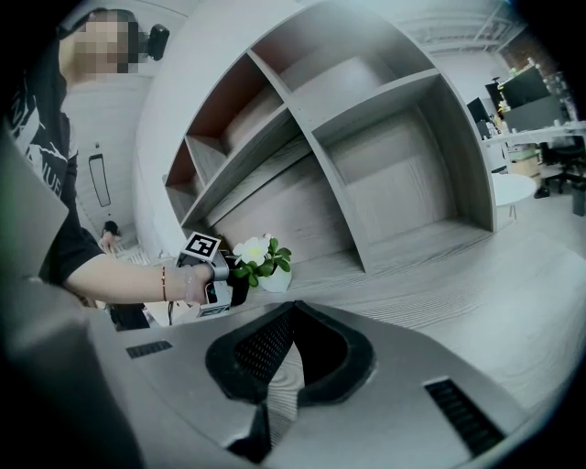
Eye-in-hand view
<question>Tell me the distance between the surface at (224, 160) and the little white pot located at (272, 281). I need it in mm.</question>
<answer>About 425mm.</answer>
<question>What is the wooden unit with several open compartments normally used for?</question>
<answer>It is normally used for storing or displaying items such as books and decorations.</answer>
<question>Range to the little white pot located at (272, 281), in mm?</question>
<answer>About 306mm.</answer>
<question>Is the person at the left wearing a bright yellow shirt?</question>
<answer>No, the person at the left is wearing a dark shirt with a light design.</answer>
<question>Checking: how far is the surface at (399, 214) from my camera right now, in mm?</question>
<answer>About 283mm.</answer>
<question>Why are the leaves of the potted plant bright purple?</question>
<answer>The leaves of the potted plant are green, not purple.</answer>
